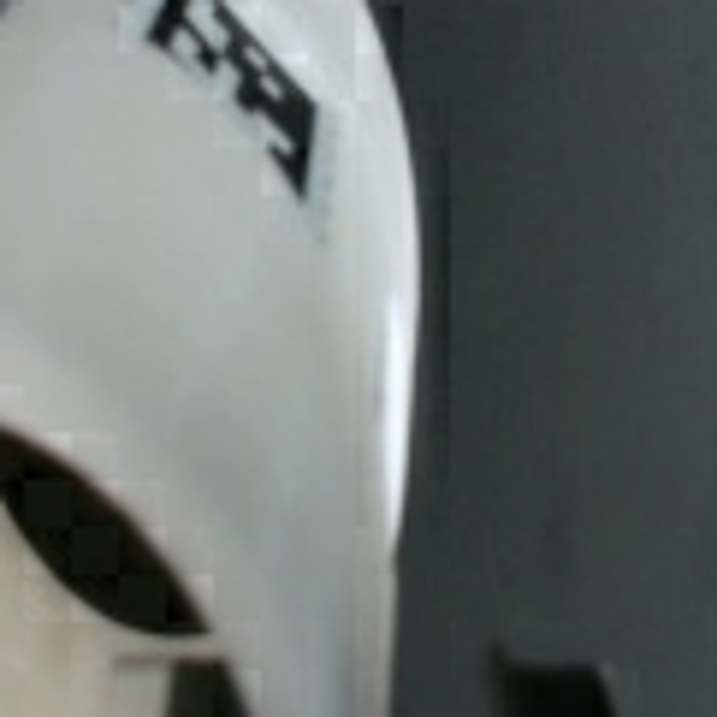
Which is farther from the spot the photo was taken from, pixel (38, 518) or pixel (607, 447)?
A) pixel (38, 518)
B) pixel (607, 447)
B) pixel (607, 447)
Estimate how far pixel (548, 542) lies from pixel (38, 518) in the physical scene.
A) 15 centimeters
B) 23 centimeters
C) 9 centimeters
C) 9 centimeters
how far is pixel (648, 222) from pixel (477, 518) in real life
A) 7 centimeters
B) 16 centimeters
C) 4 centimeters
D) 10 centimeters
C) 4 centimeters
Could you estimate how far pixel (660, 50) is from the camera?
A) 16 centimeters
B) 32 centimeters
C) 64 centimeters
A) 16 centimeters
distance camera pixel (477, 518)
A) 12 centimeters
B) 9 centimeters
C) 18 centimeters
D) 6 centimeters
C) 18 centimeters
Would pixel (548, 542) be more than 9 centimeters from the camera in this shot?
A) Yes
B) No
A) Yes
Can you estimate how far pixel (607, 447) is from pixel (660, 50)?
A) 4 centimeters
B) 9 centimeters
A) 4 centimeters
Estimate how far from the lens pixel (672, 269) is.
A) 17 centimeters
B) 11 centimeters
A) 17 centimeters
